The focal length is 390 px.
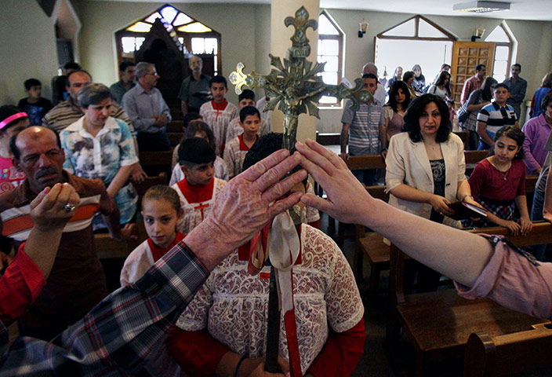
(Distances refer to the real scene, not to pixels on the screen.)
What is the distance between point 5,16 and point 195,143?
406 centimetres

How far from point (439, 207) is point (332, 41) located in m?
10.1

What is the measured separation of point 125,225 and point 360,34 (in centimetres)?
1046

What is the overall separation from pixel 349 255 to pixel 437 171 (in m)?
1.65

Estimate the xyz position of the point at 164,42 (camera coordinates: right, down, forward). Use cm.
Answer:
(-278, -362, 971)

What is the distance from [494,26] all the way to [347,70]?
17.2ft

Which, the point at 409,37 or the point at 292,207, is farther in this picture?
the point at 409,37

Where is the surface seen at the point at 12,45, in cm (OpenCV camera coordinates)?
(-333, -181, 492)

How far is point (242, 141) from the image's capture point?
140 inches

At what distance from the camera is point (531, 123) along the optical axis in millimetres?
3859

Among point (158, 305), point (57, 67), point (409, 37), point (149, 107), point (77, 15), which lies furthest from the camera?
point (409, 37)

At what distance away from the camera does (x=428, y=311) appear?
7.65 feet

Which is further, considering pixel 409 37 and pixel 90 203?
pixel 409 37

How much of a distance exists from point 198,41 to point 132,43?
5.52 ft

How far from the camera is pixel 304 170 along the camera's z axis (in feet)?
3.06

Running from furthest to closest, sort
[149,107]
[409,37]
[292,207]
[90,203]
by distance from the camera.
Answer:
[409,37], [149,107], [90,203], [292,207]

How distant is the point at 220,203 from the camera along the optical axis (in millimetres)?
923

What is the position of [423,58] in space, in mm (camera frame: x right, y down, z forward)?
(4717, -4142, 12445)

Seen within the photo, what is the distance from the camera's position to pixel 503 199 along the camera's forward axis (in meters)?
2.98

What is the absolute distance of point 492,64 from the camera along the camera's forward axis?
12.3m

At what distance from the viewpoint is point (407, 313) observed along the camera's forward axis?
7.61 feet

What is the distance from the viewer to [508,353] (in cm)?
145
